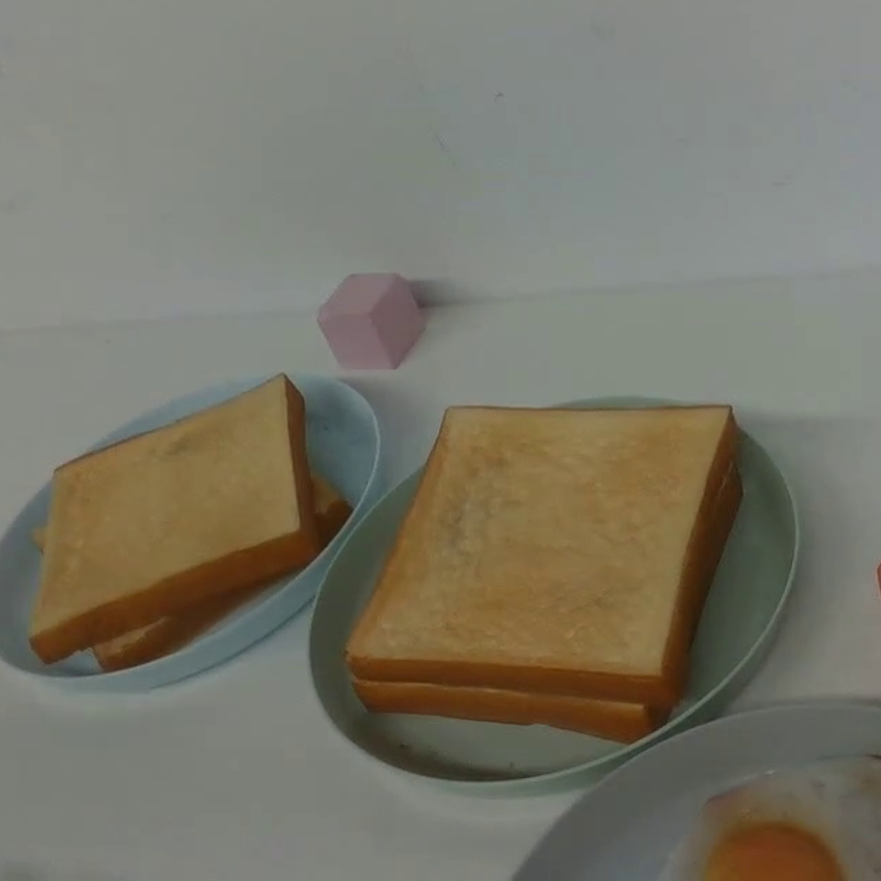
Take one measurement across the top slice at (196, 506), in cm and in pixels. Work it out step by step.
Actual size ≈ 11.6 cm
Edges: (44, 565), (306, 464)
Size in pixels = √((306 - 44)² + (565 - 464)²) = 281 px
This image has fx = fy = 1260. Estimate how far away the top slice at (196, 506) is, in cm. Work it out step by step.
Distance from the camera = focal length × actual size / size in pixels = 1260 × 11.6 / 281 = 52.0 cm
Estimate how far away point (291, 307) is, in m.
0.726
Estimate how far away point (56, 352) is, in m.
0.773
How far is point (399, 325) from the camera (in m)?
0.649
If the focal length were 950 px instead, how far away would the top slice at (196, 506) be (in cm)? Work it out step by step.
Distance from the camera = focal length × actual size / size in pixels = 950 × 11.6 / 281 = 39.2 cm
